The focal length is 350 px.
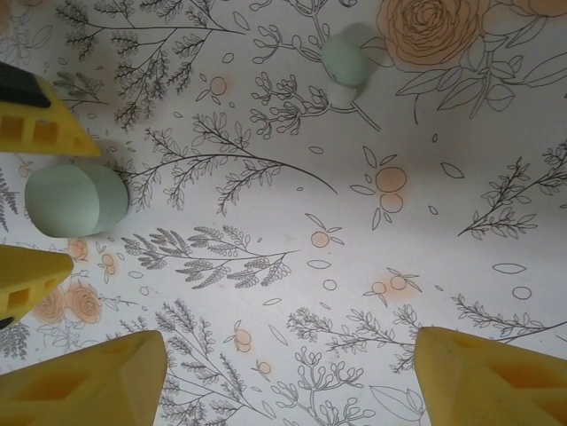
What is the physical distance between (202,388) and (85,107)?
181 mm

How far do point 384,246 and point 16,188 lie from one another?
24.7cm

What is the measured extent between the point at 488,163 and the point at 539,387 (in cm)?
9.3

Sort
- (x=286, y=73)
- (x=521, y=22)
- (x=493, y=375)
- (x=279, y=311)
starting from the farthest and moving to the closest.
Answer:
(x=279, y=311) > (x=286, y=73) > (x=521, y=22) > (x=493, y=375)

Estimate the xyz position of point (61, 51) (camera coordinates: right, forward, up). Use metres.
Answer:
(-0.132, 0.201, 0.095)

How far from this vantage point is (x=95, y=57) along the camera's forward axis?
7.60 inches

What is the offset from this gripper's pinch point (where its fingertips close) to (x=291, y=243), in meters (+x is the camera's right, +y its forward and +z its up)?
(0.001, 0.077, 0.020)

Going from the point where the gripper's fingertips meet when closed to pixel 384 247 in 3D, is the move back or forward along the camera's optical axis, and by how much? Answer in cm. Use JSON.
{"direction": "forward", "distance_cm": 6.1}

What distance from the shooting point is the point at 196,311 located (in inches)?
7.85

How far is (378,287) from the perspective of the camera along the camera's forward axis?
6.25 inches

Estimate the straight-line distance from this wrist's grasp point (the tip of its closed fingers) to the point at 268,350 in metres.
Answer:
0.101

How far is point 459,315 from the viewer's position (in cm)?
14.8

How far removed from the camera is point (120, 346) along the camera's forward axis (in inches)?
3.14

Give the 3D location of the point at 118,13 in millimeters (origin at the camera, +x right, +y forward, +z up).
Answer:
(-90, 183, 106)

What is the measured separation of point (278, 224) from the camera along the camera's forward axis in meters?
0.171

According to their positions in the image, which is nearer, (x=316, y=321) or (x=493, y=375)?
(x=493, y=375)

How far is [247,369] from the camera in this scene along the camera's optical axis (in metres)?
0.194

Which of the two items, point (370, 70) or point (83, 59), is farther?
point (83, 59)

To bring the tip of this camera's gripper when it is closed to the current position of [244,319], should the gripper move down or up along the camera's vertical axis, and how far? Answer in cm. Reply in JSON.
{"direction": "down", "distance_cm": 2.2}

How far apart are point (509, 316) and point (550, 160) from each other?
2.52 inches

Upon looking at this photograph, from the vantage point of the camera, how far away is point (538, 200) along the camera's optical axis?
5.14 inches

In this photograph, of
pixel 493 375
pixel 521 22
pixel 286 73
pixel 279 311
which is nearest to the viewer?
pixel 493 375

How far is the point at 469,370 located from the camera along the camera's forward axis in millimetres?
68

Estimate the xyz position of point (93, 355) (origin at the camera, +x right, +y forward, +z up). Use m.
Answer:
(-0.042, 0.075, -0.031)

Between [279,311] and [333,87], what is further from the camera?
[279,311]

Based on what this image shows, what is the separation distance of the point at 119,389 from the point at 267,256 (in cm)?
11.0

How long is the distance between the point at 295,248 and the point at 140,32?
0.138m
